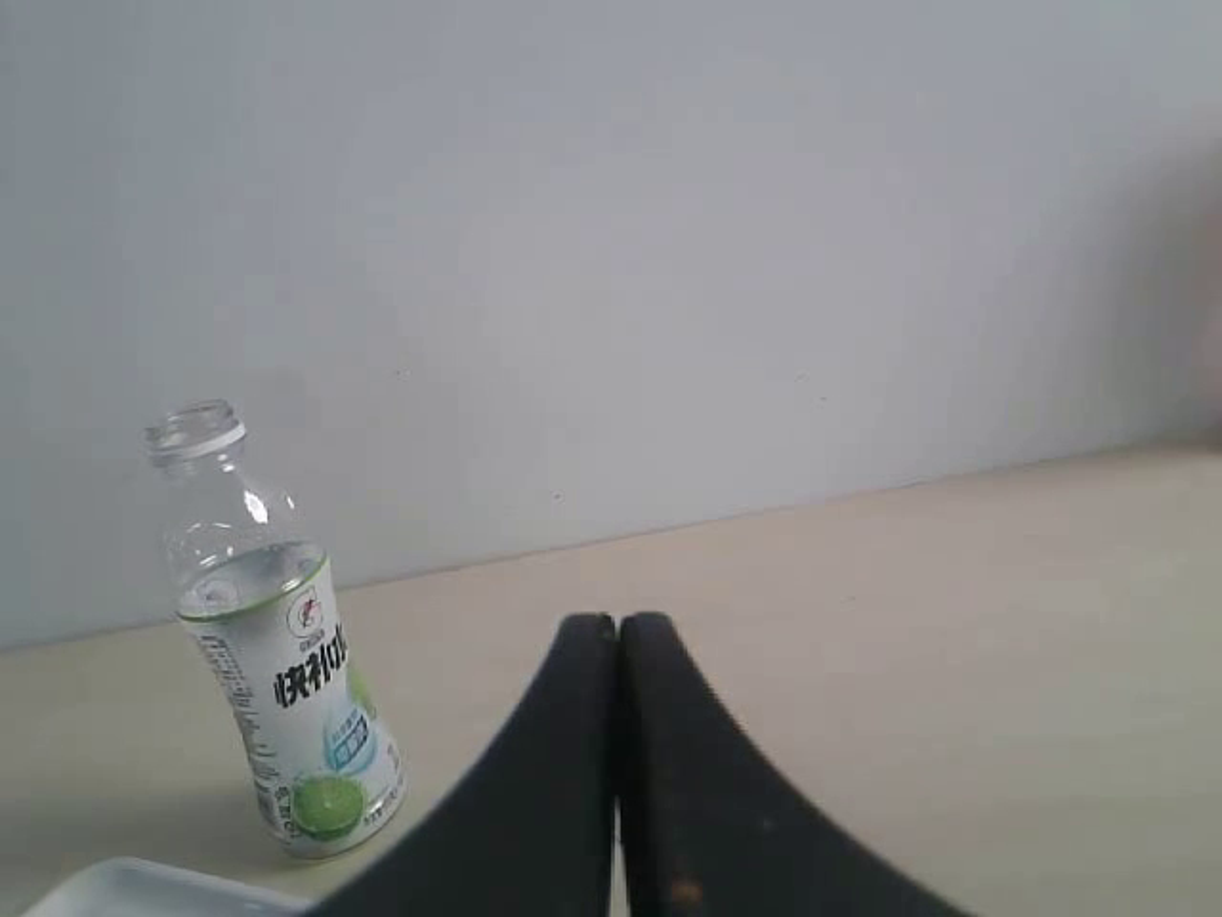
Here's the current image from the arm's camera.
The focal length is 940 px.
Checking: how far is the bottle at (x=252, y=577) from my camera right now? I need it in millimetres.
429mm
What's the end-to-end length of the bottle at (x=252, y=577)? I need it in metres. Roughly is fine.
0.23m
